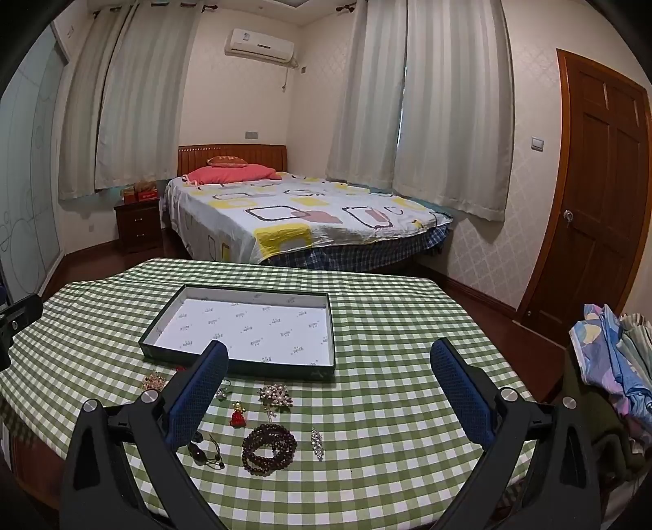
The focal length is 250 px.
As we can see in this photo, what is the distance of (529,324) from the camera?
1.349 m

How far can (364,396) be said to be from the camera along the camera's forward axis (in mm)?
339

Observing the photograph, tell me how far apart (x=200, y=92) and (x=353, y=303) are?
9.352 ft

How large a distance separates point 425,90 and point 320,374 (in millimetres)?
2034

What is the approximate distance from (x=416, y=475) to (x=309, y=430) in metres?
0.153

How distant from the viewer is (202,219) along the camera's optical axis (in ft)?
3.748

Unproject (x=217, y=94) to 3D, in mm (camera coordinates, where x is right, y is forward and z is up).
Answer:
(-1262, 2066, 2004)

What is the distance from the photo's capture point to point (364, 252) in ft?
3.735

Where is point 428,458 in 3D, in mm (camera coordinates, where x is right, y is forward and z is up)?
(128, 239, -240)

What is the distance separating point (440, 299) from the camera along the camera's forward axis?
2.067ft

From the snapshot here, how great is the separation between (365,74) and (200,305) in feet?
7.473

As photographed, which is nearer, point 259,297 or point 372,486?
point 372,486

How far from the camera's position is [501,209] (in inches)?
53.57

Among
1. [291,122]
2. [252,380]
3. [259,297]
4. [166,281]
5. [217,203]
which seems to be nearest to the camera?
[252,380]

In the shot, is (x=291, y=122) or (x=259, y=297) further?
(x=291, y=122)

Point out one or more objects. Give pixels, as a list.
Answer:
- brown door (599, 195)

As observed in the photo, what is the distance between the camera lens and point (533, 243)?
4.097ft

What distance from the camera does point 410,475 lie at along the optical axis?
0.218 meters
